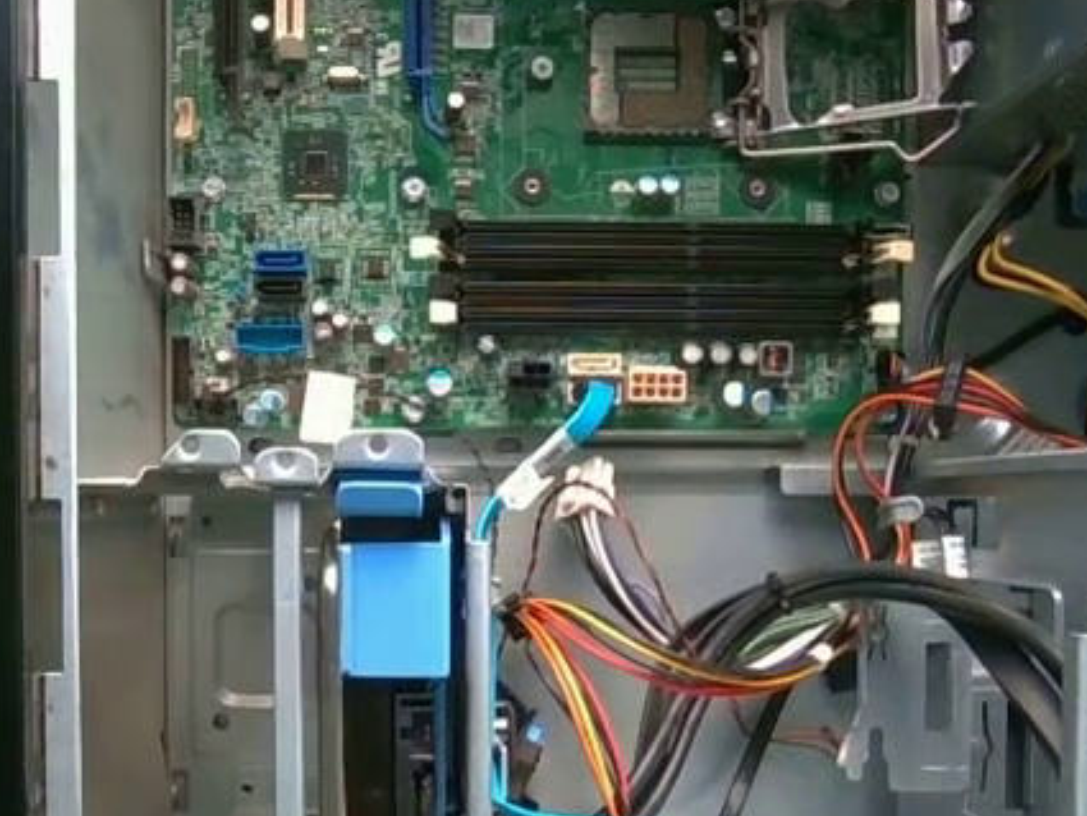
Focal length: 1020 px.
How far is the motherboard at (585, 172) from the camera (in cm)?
34.0
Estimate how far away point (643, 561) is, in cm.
34.8
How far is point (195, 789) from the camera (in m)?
0.351
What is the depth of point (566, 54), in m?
0.334
